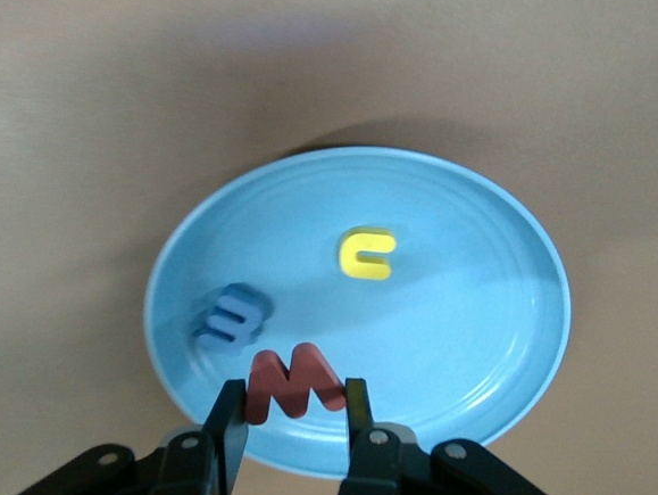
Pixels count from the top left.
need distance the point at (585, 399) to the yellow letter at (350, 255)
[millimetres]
About 174 millimetres.
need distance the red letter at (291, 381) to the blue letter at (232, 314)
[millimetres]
About 86 millimetres.
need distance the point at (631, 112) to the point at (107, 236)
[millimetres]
About 239 millimetres.
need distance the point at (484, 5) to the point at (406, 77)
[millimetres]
About 38 millimetres.
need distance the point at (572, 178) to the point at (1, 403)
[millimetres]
About 342 millimetres.
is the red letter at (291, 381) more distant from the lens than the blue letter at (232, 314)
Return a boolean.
False
